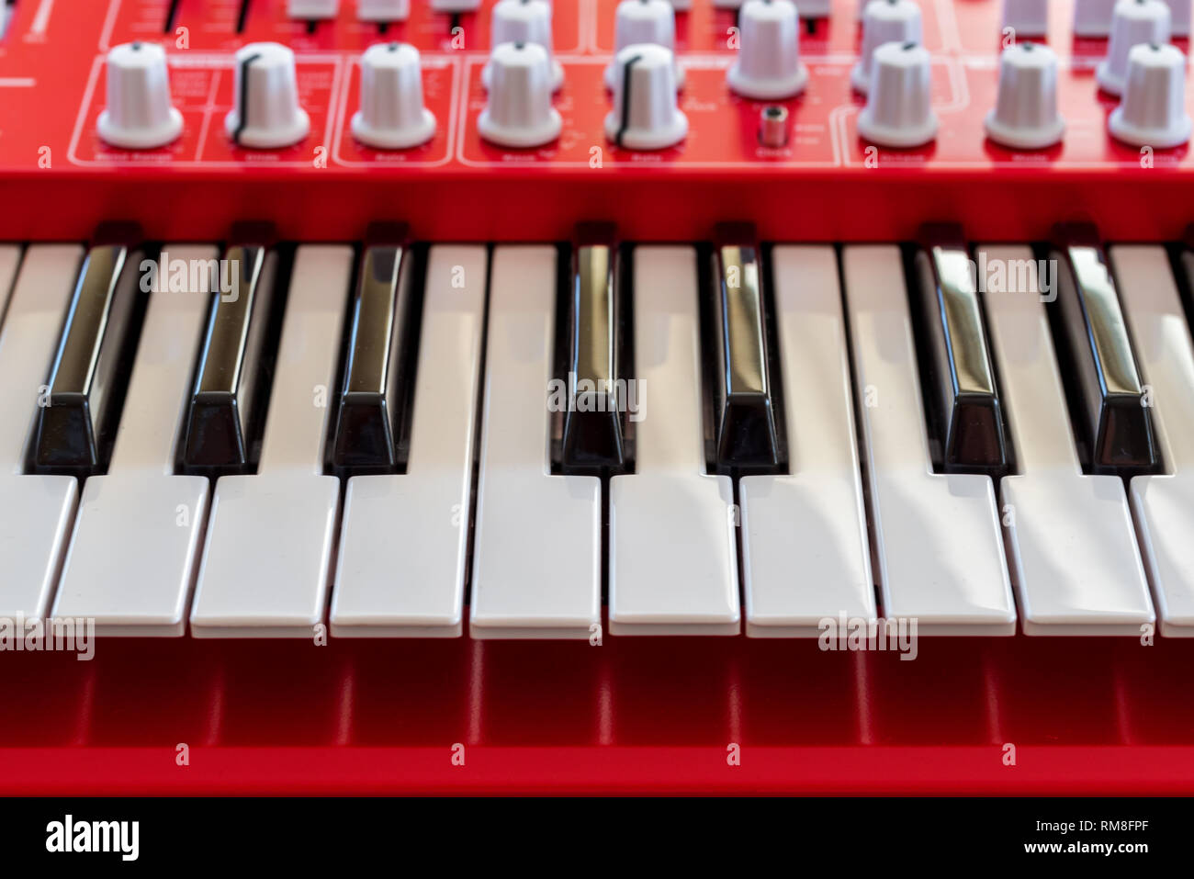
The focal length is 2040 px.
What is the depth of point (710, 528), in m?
0.324
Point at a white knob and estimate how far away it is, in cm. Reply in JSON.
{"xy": [139, 99], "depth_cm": 36.5}
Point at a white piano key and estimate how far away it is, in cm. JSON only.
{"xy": [824, 468], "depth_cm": 33.4}
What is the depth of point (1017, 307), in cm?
36.7
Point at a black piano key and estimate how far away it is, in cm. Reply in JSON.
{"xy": [91, 358], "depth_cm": 34.8}
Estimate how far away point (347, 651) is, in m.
0.341
